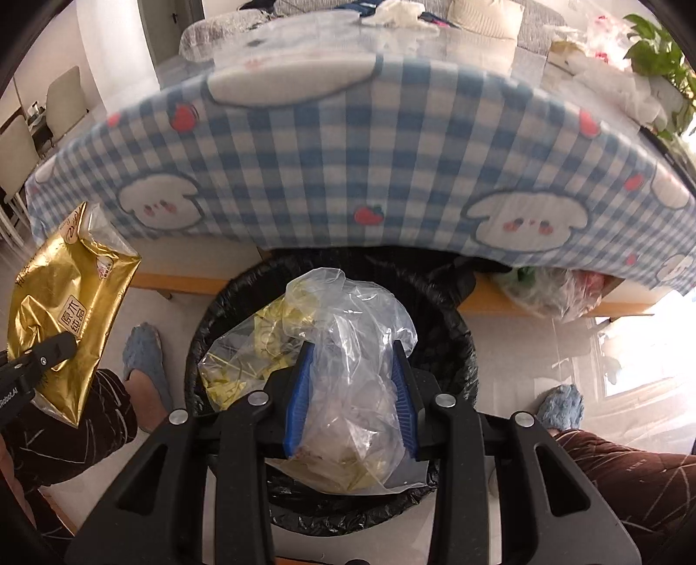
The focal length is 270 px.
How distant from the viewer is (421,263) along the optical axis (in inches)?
12.72

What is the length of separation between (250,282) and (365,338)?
0.668 ft

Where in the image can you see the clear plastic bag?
(348,370)

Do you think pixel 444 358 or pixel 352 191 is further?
pixel 444 358

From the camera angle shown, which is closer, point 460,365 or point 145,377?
point 460,365

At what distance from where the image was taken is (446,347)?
249mm

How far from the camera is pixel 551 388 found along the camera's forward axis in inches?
17.08

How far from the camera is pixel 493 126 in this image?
122 mm

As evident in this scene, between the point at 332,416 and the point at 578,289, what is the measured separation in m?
0.41

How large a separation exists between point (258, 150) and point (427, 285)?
0.20 m

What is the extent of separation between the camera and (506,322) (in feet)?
1.68

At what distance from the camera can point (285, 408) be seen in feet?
0.24

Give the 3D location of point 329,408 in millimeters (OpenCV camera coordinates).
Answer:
(-9, 47, 92)

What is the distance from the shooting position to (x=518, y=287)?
0.33 meters

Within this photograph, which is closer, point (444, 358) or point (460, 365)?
point (460, 365)

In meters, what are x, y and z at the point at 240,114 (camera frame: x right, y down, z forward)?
(-0.069, -0.102, 0.128)

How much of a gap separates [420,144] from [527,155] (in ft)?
0.24

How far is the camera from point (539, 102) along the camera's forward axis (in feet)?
0.33

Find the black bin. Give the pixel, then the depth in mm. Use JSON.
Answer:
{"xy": [452, 330], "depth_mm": 239}
